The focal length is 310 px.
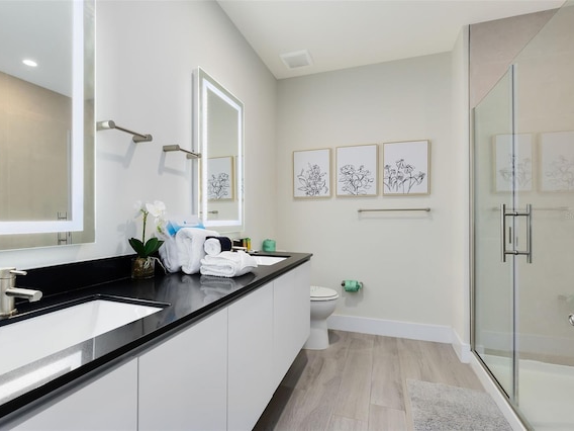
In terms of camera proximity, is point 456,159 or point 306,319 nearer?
point 306,319

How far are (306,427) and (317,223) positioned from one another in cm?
179

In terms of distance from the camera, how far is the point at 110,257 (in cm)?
123

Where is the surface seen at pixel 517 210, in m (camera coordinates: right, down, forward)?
(1.25, -0.02, 1.72)

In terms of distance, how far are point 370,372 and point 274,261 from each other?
104 cm

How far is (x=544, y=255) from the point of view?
4.93 ft

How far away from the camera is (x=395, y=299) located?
9.26 ft

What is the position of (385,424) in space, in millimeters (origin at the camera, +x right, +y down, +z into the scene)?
(512, 1088, 1627)

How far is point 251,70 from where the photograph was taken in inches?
102

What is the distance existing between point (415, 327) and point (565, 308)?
153 centimetres

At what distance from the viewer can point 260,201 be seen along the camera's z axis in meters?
2.77

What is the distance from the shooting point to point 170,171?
1.62 meters

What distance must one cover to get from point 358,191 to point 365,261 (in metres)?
0.65

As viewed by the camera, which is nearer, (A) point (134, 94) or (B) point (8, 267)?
(B) point (8, 267)

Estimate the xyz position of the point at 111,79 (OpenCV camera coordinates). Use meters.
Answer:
(-0.73, -0.56, 1.26)

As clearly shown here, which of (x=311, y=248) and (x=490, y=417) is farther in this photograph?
(x=311, y=248)

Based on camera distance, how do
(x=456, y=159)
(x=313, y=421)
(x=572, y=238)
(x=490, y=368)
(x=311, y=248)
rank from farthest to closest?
(x=311, y=248), (x=456, y=159), (x=490, y=368), (x=313, y=421), (x=572, y=238)

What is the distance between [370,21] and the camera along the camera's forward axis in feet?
7.46

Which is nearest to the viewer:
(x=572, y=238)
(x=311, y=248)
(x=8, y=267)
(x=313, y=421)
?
(x=8, y=267)

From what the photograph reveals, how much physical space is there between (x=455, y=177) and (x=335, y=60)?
1464 millimetres

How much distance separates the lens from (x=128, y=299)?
3.20 ft

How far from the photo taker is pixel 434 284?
2.74 meters

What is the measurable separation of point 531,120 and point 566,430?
1386mm
